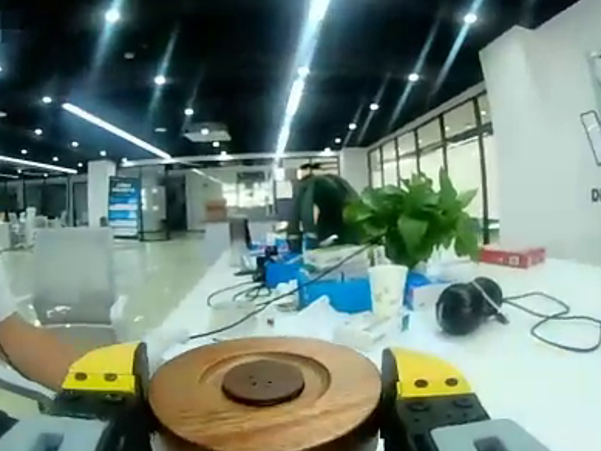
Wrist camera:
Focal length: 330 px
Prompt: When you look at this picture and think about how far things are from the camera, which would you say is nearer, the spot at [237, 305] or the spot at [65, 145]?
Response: spot at [237, 305]

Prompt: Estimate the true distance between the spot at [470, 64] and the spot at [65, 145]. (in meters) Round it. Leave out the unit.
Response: 6.3

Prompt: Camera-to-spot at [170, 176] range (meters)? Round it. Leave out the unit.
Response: 5.1

